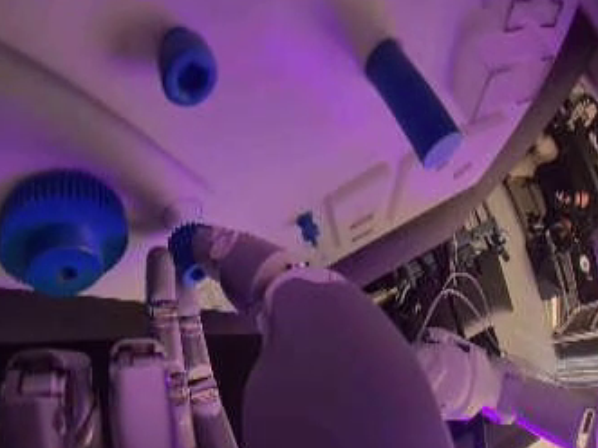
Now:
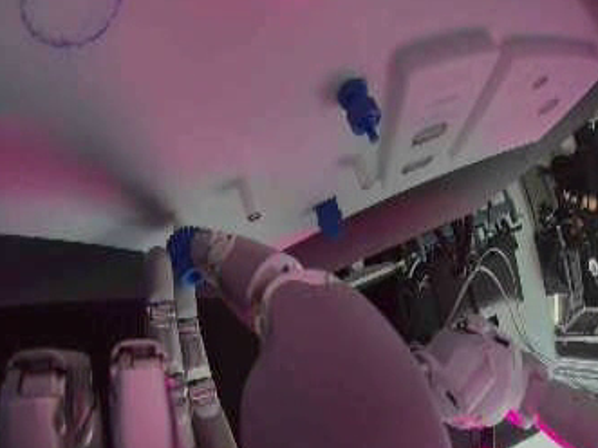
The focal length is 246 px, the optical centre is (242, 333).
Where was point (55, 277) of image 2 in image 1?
[117, 323]
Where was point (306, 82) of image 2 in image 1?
[275, 219]
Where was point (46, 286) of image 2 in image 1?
[109, 329]
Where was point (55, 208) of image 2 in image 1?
[138, 286]
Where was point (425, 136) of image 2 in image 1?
[361, 218]
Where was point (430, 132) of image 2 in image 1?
[365, 216]
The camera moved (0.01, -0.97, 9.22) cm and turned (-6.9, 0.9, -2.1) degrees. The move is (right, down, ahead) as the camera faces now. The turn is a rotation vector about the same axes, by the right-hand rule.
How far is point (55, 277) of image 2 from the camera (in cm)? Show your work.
In image 1: (117, 323)
Lens distortion: too large to triangulate
Depth by eye ~ 14.9 cm
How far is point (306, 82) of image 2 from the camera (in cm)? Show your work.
In image 1: (275, 219)
Lens distortion: too large to triangulate
Depth by eye ~ 7.5 cm
